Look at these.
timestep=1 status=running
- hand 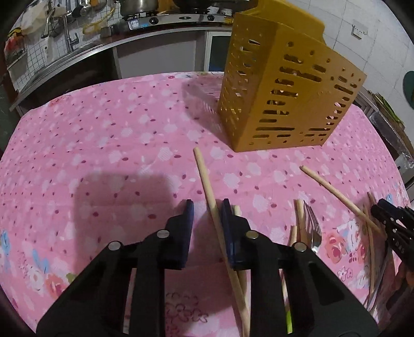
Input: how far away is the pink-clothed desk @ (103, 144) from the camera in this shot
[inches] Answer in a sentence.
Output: That's 5.9 inches.
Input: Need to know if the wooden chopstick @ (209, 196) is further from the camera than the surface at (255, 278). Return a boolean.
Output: True
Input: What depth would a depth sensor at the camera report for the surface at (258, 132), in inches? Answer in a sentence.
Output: The camera is 5.7 inches from the surface at (258, 132).
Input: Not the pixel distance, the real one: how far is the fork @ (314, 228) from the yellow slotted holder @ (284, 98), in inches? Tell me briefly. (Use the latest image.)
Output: Approximately 4.7 inches.
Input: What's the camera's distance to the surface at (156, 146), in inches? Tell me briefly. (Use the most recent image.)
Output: 6.2 inches from the camera.
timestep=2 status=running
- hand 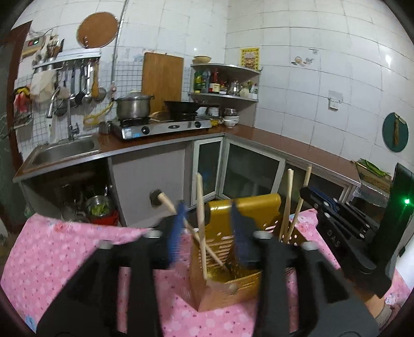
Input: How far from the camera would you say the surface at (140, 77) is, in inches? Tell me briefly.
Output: 45.8 inches.
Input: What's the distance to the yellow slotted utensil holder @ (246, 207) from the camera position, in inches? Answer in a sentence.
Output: The camera is 7.5 inches from the yellow slotted utensil holder @ (246, 207).
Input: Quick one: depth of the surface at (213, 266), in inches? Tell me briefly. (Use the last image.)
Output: Close to 9.3 inches.
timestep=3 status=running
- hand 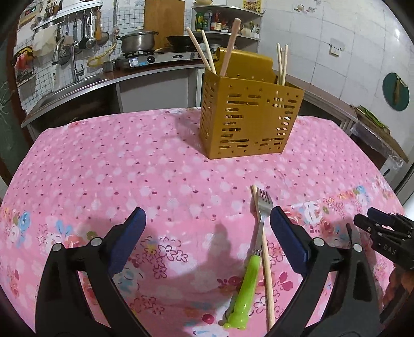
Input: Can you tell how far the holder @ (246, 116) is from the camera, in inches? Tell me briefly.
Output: Approximately 8.5 inches.
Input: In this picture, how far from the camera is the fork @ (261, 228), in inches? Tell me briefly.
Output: 6.5 inches.
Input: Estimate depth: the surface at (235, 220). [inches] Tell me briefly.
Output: 7.0 inches from the camera.
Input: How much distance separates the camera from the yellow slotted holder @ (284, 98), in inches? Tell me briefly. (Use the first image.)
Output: Roughly 4.5 inches.
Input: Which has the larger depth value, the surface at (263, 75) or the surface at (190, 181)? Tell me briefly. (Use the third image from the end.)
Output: Farther: the surface at (190, 181)
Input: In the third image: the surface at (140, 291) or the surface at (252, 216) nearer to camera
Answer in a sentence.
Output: It's the surface at (140, 291).
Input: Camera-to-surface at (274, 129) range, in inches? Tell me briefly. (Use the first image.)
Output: About 5.8 inches.
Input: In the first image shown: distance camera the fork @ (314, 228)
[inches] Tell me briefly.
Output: Roughly 4.6 inches.
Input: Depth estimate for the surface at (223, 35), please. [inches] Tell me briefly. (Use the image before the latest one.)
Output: Somewhere near 60.9 inches.
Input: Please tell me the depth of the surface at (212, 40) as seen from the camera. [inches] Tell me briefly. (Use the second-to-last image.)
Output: 58.5 inches.
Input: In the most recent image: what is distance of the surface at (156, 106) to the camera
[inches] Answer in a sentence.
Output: The camera is 41.0 inches from the surface at (156, 106).
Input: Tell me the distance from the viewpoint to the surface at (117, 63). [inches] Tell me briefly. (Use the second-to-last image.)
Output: About 38.0 inches.
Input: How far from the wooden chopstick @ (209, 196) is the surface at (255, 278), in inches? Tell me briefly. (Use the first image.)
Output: About 3.3 inches.
